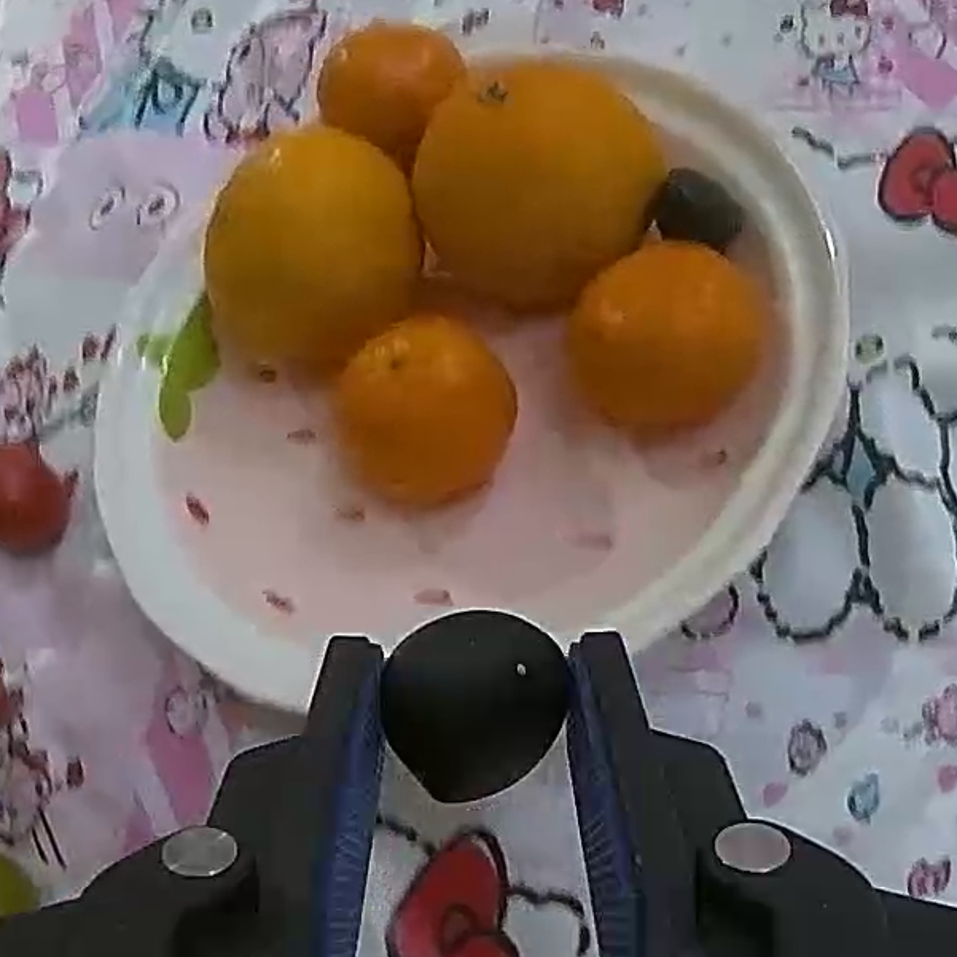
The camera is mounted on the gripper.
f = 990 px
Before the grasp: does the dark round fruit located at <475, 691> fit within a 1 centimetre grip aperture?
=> No
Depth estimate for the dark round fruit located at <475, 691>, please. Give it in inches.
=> 4.5 inches
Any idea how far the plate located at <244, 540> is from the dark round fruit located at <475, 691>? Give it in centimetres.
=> 14.9 centimetres
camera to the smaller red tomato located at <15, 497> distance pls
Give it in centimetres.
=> 26.6 centimetres
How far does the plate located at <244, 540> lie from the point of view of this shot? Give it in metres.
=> 0.250 metres
